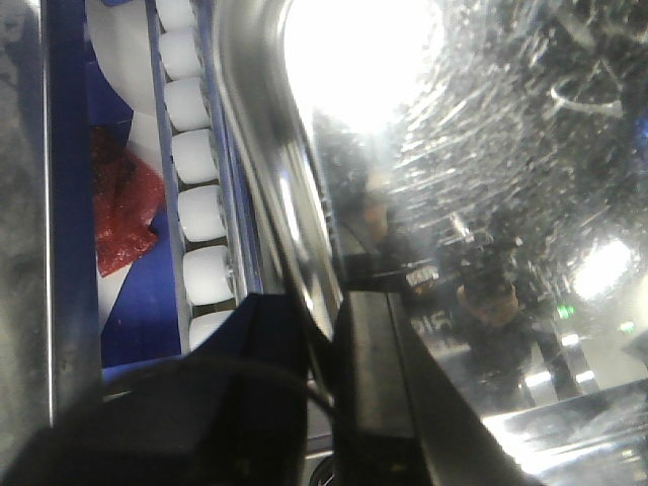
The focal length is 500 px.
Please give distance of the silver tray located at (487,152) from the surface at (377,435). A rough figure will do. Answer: 0.09 m
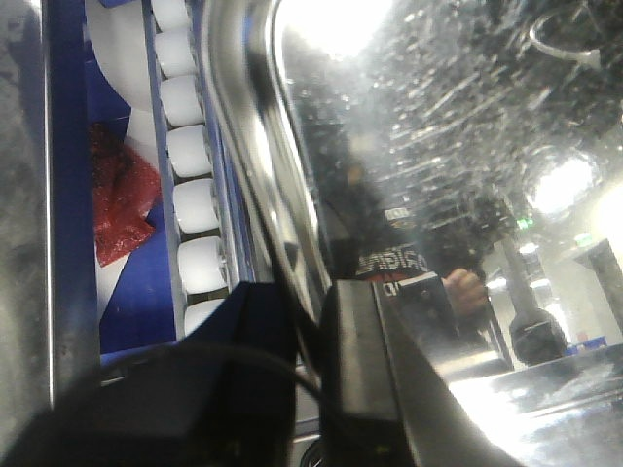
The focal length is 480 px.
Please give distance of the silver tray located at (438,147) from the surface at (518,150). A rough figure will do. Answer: 0.03 m
